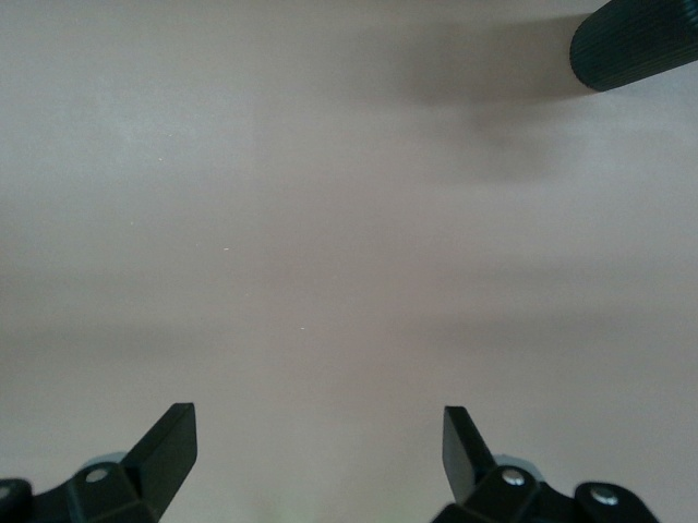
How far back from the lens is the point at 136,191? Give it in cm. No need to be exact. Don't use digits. Fifty-six centimetres
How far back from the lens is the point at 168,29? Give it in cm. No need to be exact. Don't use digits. Fifty-two centimetres
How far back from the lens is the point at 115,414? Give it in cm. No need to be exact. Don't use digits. Sixty-two centimetres
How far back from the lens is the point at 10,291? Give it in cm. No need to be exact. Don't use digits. Fifty-eight centimetres
